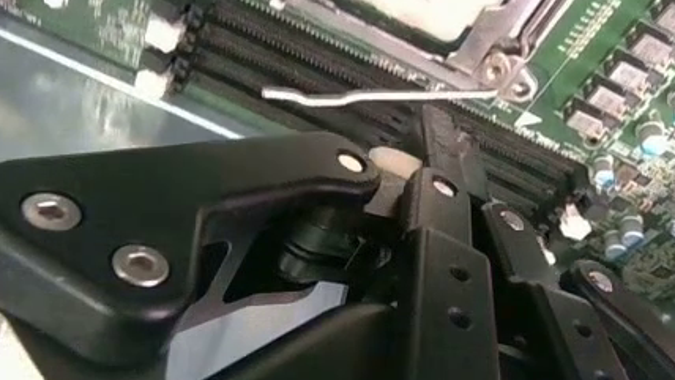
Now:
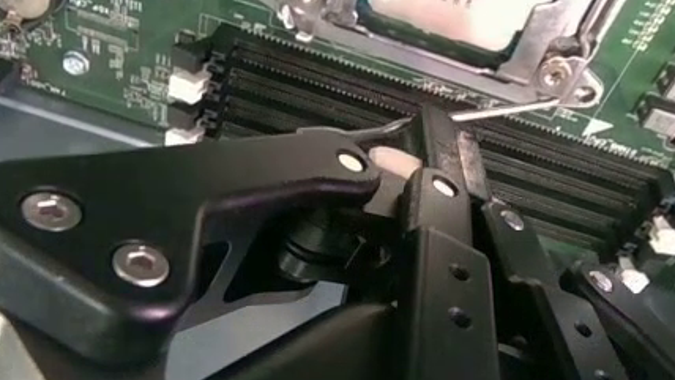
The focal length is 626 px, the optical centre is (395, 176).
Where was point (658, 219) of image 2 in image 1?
[570, 207]
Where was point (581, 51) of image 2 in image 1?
[520, 51]
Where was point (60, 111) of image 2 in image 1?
[35, 39]
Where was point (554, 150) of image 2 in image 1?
[489, 136]
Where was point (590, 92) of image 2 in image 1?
[525, 88]
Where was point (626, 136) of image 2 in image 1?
[552, 131]
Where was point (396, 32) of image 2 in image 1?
[361, 12]
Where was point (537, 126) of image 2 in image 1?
[476, 113]
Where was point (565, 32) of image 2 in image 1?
[509, 33]
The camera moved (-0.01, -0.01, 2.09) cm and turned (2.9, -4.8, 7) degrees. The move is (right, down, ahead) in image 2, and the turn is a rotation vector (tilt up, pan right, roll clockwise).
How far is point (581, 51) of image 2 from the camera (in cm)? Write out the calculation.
In image 1: (520, 51)
Lens distortion: small
Corrected for the turn = (520, 51) rotated by (-2.9, 4.8, -7) degrees = (559, 64)
Parallax in x = 559 - 581 = -22 px
Pixels from centre = 559 - 395 = 164 px
Depth = (focal length · move right - pixels from centre · move ahead) / parallax = (626 · (-0.01) - 164 · 2.09) / (-22) = (-6.26 - 342.76) / (-22) = -349.02 / (-22) = 15.9 cm
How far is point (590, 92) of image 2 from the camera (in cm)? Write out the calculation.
In image 1: (525, 88)
Lens distortion: small
Corrected for the turn = (525, 88) rotated by (-2.9, 4.8, -7) degrees = (570, 100)
Parallax in x = 570 - 590 = -20 px
Pixels from centre = 570 - 395 = 175 px
Depth = (focal length · move right - pixels from centre · move ahead) / parallax = (626 · (-0.01) - 175 · 2.09) / (-20) = (-6.26 - 365.75) / (-20) = -372.01 / (-20) = 18.6 cm
